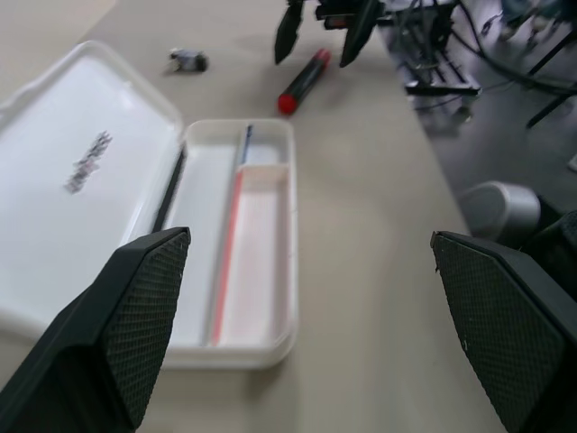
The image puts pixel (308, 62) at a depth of 39.2 cm.
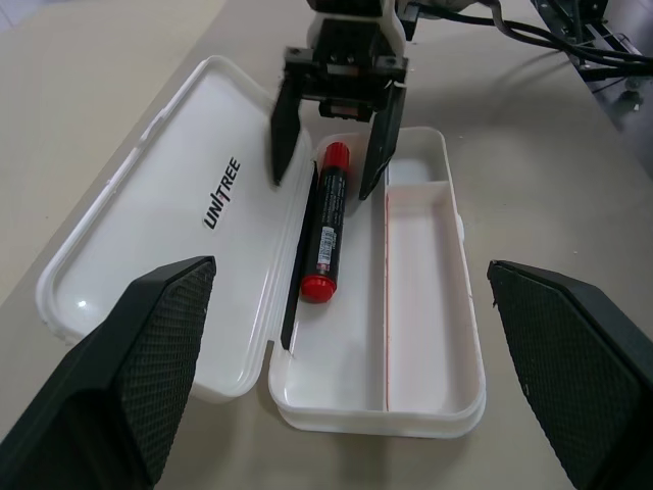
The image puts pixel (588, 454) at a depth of 6.5 cm.
